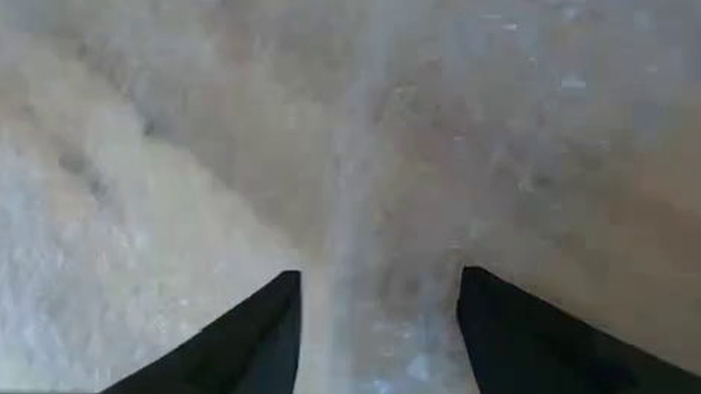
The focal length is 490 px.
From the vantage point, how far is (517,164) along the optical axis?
0.106m

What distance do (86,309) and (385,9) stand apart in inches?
4.83

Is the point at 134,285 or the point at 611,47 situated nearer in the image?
the point at 611,47

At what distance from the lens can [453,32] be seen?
0.119m

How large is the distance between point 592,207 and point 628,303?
2.0 centimetres

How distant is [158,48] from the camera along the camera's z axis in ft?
0.521

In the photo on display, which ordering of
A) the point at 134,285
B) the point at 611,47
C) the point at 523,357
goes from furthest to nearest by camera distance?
the point at 134,285 → the point at 611,47 → the point at 523,357

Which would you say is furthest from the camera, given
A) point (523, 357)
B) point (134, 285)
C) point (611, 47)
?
point (134, 285)

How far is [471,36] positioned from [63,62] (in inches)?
5.79

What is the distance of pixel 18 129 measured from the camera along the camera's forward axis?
0.583 feet

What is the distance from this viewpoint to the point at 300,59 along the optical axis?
135mm

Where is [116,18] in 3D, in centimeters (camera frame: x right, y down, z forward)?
(-8.3, -6.3, 17.1)

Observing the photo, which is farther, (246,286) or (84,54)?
(84,54)

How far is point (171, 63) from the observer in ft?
0.508

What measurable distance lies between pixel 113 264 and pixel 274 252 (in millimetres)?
56

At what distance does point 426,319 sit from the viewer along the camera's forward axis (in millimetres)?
106

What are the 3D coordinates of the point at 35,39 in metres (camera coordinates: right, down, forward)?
(-0.123, -0.061, 0.187)

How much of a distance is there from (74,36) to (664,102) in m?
0.188

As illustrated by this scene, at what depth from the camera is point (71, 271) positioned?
15.0 centimetres

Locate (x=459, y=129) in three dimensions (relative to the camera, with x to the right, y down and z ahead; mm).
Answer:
(25, -15, 113)

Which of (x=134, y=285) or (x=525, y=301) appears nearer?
(x=525, y=301)

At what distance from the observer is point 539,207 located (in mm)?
102
